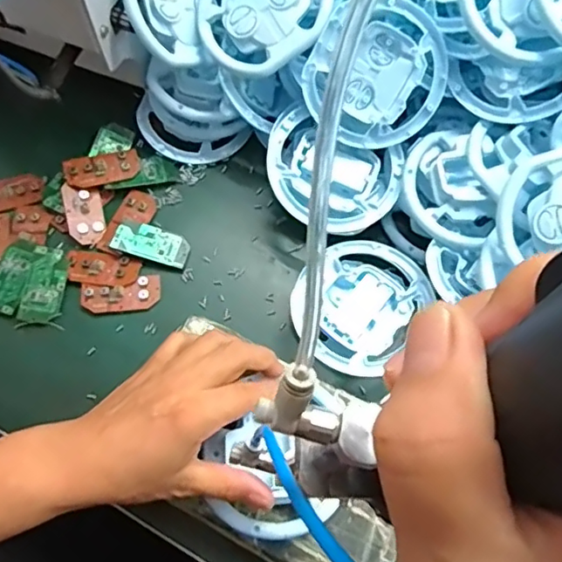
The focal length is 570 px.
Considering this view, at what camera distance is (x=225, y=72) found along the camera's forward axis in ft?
1.455

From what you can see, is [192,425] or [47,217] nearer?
[192,425]

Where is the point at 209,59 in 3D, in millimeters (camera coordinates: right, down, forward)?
(-57, -176, 454)

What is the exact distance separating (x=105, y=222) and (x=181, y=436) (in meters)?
0.222

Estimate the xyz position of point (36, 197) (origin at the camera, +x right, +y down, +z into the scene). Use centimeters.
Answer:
(-20.9, -7.1, 48.5)

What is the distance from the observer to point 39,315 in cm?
44.4

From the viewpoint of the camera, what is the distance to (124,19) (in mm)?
427

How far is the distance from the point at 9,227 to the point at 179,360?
0.716ft

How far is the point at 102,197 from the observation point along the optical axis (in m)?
0.485

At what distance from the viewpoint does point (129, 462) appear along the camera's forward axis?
327mm

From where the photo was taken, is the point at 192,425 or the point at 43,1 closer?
the point at 192,425

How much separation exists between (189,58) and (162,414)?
27.9cm

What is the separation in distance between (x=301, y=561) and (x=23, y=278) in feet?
0.968

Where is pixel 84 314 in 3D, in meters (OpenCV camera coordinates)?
(-0.155, 0.026, 0.447)

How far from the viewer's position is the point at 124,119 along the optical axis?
533 mm

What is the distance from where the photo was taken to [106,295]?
44.8 cm

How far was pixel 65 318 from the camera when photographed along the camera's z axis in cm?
44.6

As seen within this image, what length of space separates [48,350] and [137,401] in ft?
0.440

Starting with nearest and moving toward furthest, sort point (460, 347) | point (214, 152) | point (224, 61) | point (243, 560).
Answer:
point (460, 347) → point (243, 560) → point (224, 61) → point (214, 152)

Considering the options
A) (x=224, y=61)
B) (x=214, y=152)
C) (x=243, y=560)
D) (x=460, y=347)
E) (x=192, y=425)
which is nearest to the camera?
(x=460, y=347)

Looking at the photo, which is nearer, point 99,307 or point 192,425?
point 192,425

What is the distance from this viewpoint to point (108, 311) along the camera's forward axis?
17.58 inches

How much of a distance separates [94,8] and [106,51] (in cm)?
3.3
